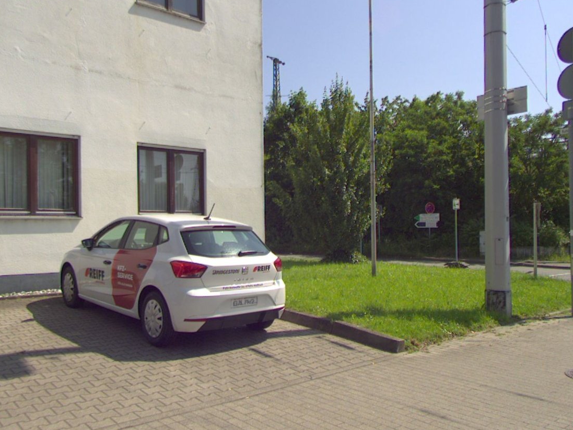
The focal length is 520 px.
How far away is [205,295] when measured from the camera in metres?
5.52

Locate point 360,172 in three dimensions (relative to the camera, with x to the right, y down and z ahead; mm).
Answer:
(2412, -1353, 17409)

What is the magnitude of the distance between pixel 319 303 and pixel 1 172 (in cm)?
599

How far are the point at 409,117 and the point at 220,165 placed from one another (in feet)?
79.9

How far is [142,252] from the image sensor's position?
6146mm

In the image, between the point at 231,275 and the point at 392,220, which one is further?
the point at 392,220

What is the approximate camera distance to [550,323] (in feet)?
26.6

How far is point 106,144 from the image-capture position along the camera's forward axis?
981cm

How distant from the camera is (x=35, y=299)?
793 centimetres

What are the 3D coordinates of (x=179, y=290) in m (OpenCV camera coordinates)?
(-1.16, 0.79, 5.54)

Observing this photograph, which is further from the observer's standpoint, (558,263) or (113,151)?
(558,263)

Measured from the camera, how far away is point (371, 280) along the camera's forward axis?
10.4 m

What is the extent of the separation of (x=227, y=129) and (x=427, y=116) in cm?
2321

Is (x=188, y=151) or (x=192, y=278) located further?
(x=188, y=151)

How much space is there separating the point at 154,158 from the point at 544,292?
819cm

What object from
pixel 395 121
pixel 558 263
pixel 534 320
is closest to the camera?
pixel 534 320

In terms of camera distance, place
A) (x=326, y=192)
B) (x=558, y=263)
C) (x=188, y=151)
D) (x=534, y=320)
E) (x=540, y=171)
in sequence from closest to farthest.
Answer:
(x=534, y=320) → (x=188, y=151) → (x=326, y=192) → (x=558, y=263) → (x=540, y=171)

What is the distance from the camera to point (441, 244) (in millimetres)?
29192

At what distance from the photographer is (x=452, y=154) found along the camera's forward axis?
30634 millimetres

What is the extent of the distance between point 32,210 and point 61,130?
150 centimetres

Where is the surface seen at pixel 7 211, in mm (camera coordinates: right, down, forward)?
(-4812, -56, 8580)

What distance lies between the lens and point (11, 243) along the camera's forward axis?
8525 millimetres

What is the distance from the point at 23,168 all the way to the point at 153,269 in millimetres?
4814
